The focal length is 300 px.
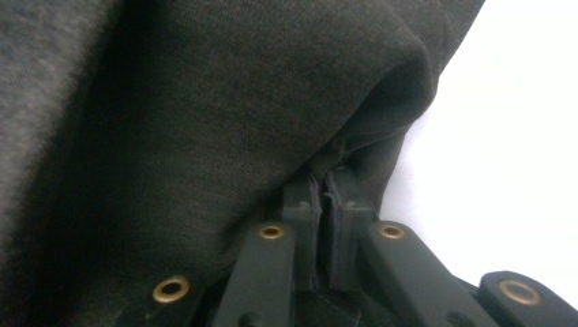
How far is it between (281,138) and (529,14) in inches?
8.58

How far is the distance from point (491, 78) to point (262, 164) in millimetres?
174

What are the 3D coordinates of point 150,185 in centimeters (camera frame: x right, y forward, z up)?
(-3.6, 7.9, -0.6)

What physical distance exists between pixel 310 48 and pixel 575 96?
0.624ft

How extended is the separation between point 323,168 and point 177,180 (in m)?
0.046

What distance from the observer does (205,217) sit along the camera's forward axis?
8.2 centimetres

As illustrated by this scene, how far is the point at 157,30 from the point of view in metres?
0.066

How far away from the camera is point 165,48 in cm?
6.8

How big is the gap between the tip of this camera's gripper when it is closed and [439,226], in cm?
8.6

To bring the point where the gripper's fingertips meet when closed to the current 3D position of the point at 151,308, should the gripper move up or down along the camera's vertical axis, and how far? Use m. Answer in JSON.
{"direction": "down", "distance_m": 0.018}

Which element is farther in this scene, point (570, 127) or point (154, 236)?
point (570, 127)

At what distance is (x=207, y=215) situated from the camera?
82 millimetres

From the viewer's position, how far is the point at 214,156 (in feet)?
0.254

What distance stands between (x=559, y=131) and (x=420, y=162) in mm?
78

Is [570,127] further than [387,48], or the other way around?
[570,127]

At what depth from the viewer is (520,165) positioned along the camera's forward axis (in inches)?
6.32

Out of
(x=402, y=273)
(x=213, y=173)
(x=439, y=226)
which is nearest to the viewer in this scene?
(x=402, y=273)

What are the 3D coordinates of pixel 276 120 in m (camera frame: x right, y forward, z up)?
(-0.003, 0.077, 0.011)

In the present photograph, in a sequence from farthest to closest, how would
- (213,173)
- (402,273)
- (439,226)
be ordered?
1. (439,226)
2. (213,173)
3. (402,273)

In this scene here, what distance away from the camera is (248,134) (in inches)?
3.02

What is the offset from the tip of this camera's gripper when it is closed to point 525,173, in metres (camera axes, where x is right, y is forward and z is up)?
(0.120, 0.046, 0.003)

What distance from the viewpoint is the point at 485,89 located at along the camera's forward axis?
0.179 meters

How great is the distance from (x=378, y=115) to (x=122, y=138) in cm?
7.4

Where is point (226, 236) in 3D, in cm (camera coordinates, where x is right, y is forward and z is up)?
(-1.7, 8.5, -2.1)

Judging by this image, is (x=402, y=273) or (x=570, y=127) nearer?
(x=402, y=273)

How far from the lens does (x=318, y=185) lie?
96 millimetres

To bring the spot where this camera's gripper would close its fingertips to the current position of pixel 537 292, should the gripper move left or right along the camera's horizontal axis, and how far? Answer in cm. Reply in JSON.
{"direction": "right", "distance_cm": 3.9}
